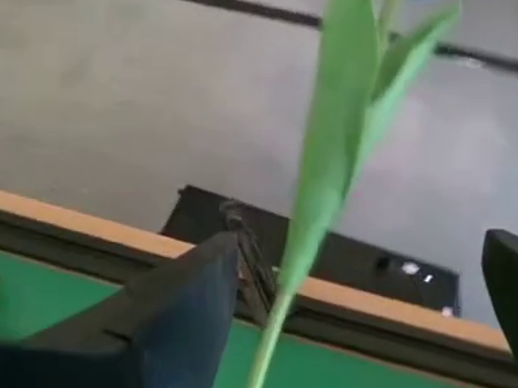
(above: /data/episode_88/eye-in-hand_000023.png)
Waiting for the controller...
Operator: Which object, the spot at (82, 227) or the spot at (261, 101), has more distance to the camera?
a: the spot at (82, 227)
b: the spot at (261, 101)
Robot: b: the spot at (261, 101)
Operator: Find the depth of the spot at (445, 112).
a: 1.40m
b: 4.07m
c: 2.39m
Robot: a: 1.40m
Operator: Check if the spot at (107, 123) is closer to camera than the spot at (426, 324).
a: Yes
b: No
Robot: b: No
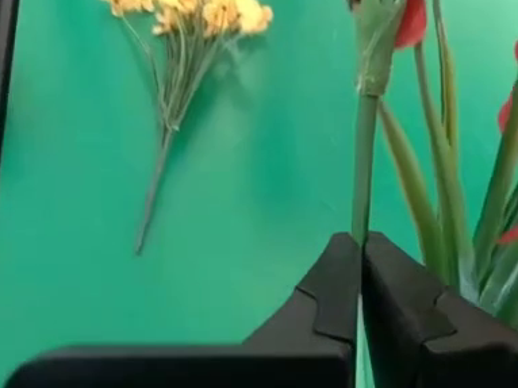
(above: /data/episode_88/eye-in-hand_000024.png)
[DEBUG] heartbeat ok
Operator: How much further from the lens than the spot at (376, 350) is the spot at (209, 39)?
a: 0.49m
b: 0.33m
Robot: b: 0.33m
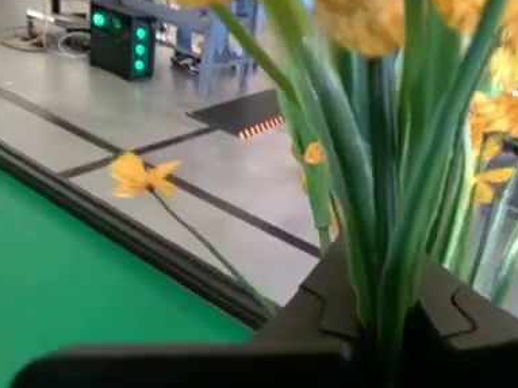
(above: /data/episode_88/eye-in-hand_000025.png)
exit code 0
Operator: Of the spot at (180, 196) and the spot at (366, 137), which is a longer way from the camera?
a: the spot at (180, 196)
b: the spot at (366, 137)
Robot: a: the spot at (180, 196)
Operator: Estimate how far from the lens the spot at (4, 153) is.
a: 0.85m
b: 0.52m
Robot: b: 0.52m
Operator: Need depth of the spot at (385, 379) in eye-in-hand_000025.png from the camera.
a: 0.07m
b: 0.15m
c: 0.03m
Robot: a: 0.07m
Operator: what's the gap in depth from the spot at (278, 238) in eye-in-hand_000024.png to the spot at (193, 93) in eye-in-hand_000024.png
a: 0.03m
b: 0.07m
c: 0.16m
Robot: b: 0.07m
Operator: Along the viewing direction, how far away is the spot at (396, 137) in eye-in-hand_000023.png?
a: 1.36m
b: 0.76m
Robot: a: 1.36m
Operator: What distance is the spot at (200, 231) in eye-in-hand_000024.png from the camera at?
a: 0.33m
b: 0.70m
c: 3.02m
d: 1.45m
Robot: a: 0.33m
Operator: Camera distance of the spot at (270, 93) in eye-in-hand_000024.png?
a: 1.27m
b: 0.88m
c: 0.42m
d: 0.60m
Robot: c: 0.42m
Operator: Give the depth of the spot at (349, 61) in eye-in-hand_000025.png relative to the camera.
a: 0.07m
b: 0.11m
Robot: a: 0.07m
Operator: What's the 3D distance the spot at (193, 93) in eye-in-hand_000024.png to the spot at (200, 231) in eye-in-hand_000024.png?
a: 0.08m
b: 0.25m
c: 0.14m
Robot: c: 0.14m
